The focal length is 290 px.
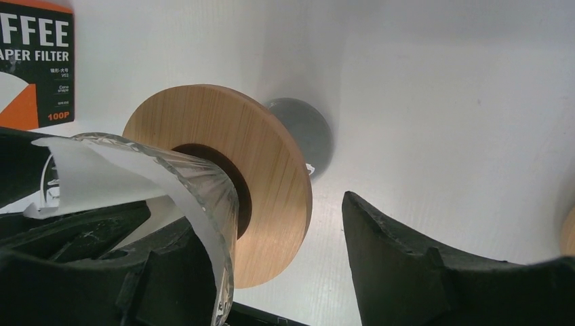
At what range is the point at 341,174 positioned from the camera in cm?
28.2

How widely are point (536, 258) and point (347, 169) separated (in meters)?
0.176

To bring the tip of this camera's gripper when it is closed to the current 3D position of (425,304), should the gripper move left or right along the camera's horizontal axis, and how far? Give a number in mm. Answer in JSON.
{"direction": "right", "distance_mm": 30}

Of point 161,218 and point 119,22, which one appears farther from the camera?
point 119,22

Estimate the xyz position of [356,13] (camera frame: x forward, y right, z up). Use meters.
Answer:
(0.238, 0.054, 0.122)

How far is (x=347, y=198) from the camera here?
13.9 cm

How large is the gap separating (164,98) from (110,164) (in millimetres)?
60

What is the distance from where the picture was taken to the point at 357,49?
24.6cm

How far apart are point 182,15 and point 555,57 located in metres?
0.315

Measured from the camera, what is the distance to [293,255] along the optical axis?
156mm

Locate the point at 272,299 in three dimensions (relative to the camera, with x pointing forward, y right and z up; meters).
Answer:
(0.359, -0.021, -0.168)

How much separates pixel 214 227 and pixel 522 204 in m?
0.258

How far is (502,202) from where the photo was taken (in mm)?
244

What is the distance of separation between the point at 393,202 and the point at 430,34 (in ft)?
0.479

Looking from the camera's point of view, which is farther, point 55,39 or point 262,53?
point 55,39

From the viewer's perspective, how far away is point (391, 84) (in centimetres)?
24.5

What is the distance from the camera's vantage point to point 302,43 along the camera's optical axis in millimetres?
258

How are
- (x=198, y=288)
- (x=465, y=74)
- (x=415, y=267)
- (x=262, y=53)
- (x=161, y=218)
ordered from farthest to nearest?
(x=262, y=53) → (x=465, y=74) → (x=161, y=218) → (x=198, y=288) → (x=415, y=267)

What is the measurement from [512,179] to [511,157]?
0.75 inches

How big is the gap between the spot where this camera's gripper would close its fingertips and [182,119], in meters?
0.067

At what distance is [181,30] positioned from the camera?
292 mm

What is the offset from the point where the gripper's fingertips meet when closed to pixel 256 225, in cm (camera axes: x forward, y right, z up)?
(0.7, -1.6, -1.6)

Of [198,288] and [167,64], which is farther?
[167,64]

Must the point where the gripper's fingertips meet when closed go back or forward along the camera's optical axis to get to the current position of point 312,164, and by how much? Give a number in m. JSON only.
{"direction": "forward", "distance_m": 0.139}

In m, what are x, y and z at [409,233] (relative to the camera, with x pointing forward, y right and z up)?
(0.091, 0.037, -0.022)

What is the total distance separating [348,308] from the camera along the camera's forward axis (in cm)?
32.6

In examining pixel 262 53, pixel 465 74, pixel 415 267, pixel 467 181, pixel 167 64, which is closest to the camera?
pixel 415 267
